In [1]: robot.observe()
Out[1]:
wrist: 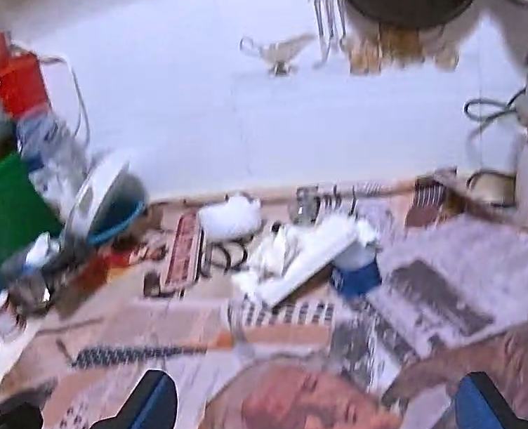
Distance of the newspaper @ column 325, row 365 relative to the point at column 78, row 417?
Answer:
Roughly 30.5 centimetres
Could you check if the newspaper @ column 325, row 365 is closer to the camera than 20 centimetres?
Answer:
No
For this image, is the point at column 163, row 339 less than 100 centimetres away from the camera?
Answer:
Yes
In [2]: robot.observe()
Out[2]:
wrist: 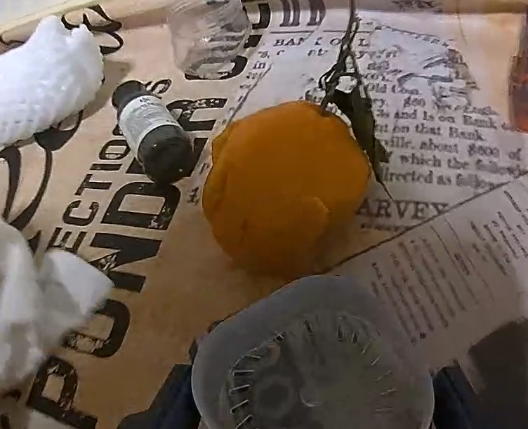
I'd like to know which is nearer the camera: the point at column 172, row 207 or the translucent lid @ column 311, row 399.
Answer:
The translucent lid @ column 311, row 399
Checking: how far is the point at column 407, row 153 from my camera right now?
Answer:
Roughly 19.1 centimetres
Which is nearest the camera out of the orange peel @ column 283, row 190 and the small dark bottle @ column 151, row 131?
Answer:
The orange peel
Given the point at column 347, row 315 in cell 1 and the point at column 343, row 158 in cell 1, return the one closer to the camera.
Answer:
The point at column 347, row 315 in cell 1
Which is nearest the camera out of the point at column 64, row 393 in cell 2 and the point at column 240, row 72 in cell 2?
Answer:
The point at column 64, row 393 in cell 2
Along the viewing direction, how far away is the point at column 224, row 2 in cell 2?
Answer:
Roughly 27.2 centimetres
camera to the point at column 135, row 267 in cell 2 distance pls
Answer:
Roughly 18.6 centimetres
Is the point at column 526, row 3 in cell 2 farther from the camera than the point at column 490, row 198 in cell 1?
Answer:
No
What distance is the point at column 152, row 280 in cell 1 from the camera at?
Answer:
Roughly 68.3 centimetres
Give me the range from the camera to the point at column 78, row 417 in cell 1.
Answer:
Roughly 44.5 centimetres
